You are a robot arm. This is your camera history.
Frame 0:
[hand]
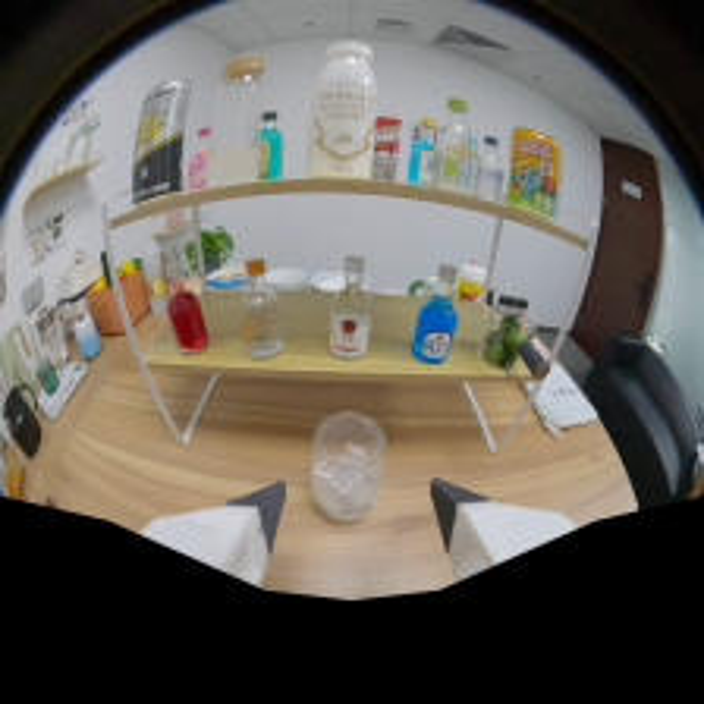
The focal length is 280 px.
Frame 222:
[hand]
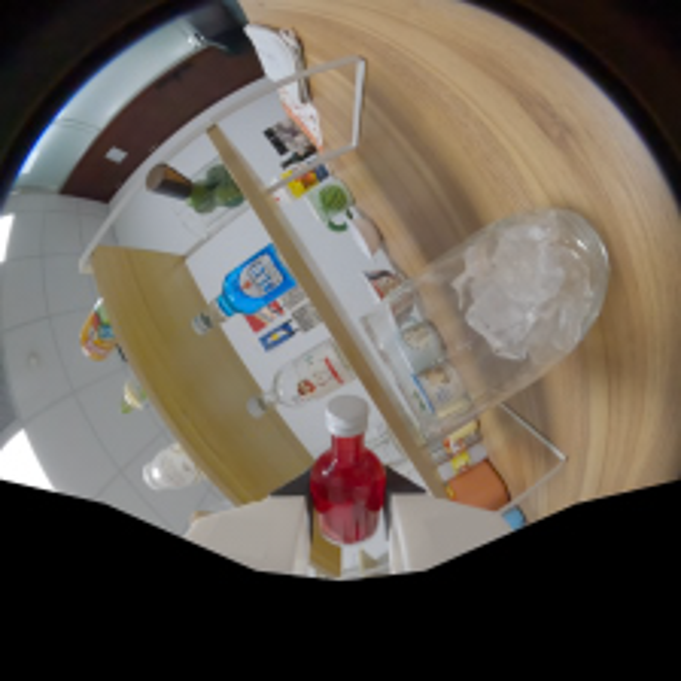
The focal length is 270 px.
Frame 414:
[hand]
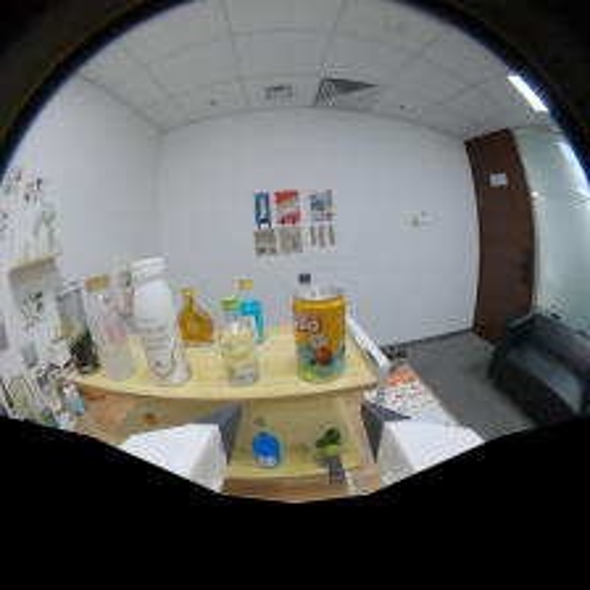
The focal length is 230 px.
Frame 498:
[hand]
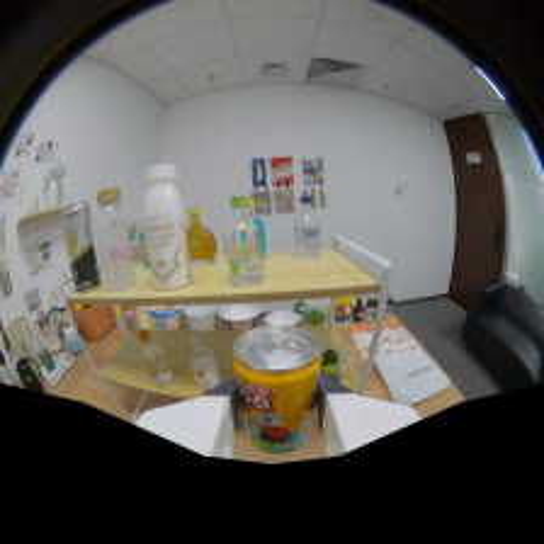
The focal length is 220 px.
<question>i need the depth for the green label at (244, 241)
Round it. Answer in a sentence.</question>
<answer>The distance from the camera to the green label at (244, 241) is 8 inches.</answer>
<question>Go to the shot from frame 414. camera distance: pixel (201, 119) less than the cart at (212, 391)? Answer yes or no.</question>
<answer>No</answer>
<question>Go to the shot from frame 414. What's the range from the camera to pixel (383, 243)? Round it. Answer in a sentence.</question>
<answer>Pixel (383, 243) appears at a camera distance of 80 inches.</answer>
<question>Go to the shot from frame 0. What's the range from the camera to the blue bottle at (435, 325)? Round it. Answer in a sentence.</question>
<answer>Judging by eye, the blue bottle at (435, 325) is 10 inches from the camera.</answer>
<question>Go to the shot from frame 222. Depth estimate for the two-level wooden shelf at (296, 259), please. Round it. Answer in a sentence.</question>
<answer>The two-level wooden shelf at (296, 259) sits 6 inches from the camera.</answer>
